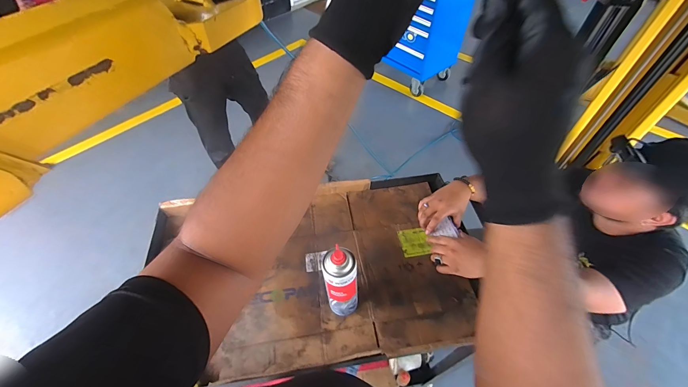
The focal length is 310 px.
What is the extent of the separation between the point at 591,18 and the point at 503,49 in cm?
189.4

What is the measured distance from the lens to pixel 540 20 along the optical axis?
185 mm

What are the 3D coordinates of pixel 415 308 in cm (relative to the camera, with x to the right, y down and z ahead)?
(16.5, 26.6, 71.2)

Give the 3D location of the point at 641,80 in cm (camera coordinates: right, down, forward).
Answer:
(142.1, -54.2, 146.8)

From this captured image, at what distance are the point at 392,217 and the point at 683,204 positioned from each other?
69.3 cm

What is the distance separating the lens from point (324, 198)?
2.970 ft

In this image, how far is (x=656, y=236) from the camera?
791mm

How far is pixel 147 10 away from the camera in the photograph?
0.748 ft

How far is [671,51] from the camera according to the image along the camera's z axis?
135.7cm

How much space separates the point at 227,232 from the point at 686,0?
1921mm

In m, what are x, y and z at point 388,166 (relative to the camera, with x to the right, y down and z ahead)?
(0.278, -0.165, 1.900)

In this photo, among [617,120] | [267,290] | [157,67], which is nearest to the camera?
[157,67]

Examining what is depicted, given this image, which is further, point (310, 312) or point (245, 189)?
point (310, 312)

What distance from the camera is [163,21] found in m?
0.24

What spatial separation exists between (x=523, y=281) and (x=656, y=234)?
902mm

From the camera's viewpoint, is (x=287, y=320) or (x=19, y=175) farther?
(x=287, y=320)

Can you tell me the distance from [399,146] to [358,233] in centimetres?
115.0

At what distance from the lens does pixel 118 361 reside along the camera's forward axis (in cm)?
25.2

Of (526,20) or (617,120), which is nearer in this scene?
(526,20)

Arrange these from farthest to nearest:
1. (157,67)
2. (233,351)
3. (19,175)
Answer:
(233,351) → (157,67) → (19,175)

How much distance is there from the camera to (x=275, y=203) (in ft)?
0.87

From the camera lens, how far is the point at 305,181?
0.890 feet

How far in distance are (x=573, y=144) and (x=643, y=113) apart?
0.32 metres
